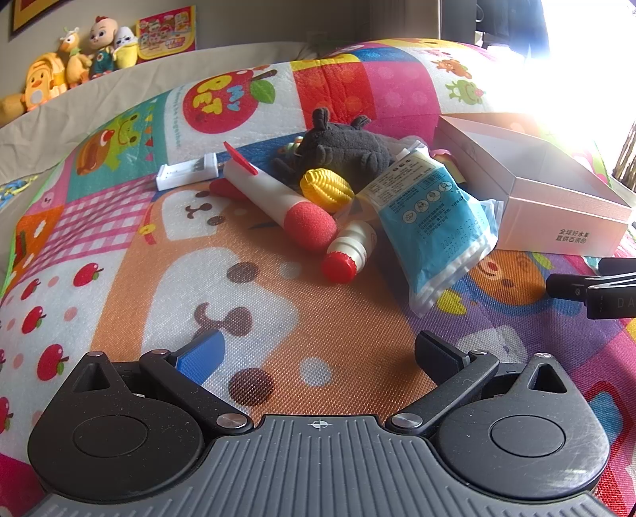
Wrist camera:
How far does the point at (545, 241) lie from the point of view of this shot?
Approximately 217 millimeters.
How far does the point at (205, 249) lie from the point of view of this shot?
Approximately 226 millimeters.
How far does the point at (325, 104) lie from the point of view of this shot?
Approximately 367 millimeters.
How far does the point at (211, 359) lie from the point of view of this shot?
Approximately 124 millimeters.
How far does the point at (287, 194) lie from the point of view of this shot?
Approximately 229 millimeters.
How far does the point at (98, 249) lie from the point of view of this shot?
Approximately 228 millimeters.
